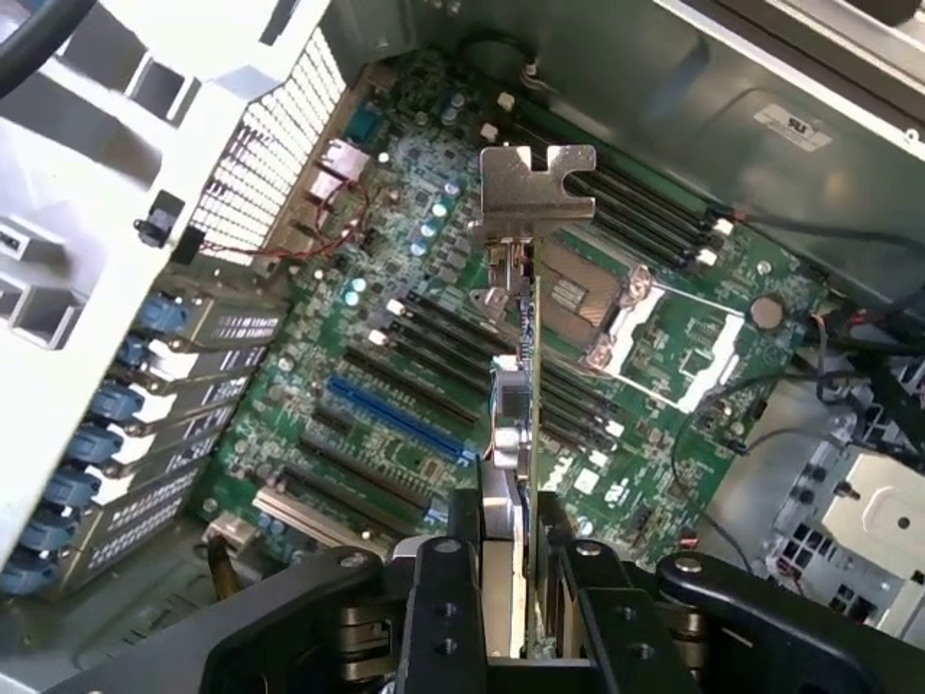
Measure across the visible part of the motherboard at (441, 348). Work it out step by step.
Physical span ≈ 29.8 cm
Opposite edges: (280, 262), (712, 495)
Span in pixels = √((712 − 280)² + (495 − 262)²) = 491 px
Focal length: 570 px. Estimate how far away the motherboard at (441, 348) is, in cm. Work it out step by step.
Depth = focal length × physical span / span in pixels = 570 × 29.8 / 491 = 34.6 cm
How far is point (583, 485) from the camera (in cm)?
35.1
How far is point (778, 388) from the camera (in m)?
0.357
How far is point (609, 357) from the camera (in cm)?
33.9
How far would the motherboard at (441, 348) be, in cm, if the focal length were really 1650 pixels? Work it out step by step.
Depth = focal length × physical span / span in pixels = 1650 × 29.8 / 491 = 100.1 cm
